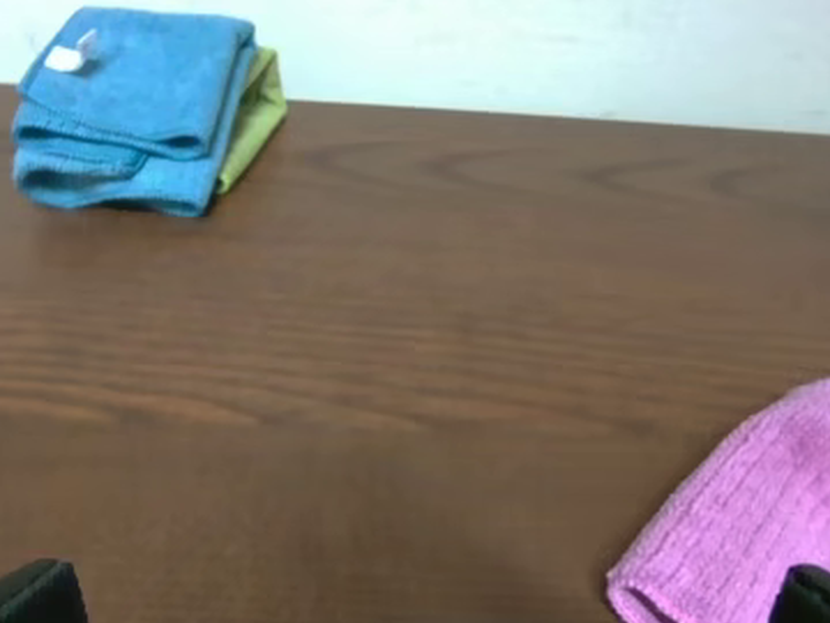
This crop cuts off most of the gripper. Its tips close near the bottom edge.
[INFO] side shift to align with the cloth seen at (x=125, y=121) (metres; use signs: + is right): -0.172
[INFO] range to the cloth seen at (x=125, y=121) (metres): 0.434
